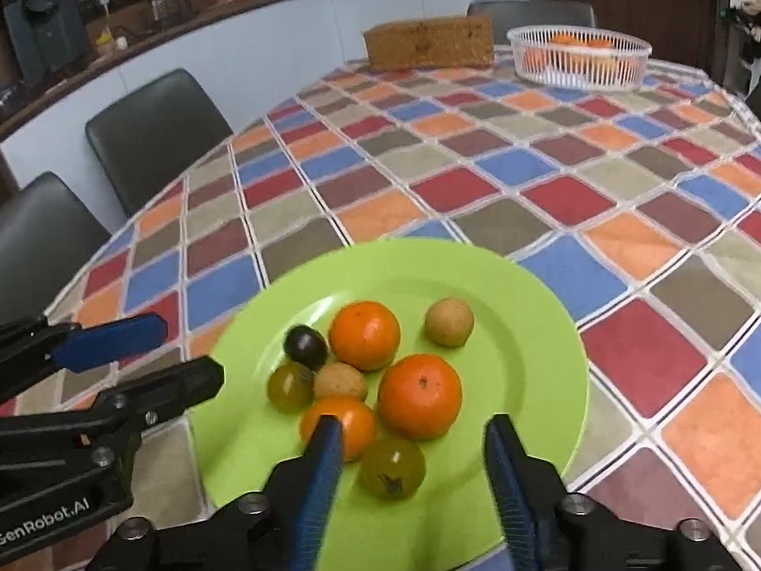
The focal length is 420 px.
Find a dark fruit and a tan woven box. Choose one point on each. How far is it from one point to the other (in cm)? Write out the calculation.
Dark fruit: at (304, 346), depth ≈ 22.6 cm
Tan woven box: at (439, 42), depth ≈ 67.4 cm
Difference across the image ≈ 54.9 cm
Depth difference = 67.4 - 22.6 = 44.8 cm
Straight-line distance = sqrt(difference across the image^2 + depth difference^2) = sqrt(54.9^2 + 44.8^2) = 70.9 cm
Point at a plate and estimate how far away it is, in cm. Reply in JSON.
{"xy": [521, 364], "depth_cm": 21.3}
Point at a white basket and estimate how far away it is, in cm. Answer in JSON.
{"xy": [618, 66], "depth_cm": 52.3}
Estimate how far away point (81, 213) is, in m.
0.624
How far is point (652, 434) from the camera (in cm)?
18.3
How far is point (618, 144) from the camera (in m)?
0.403
